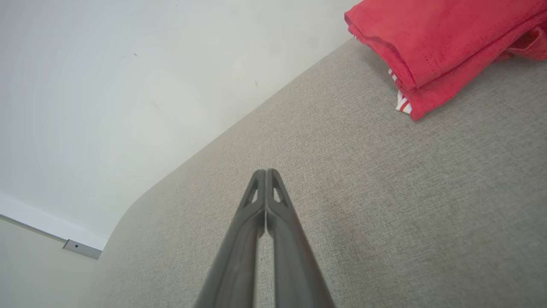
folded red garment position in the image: [431, 47]
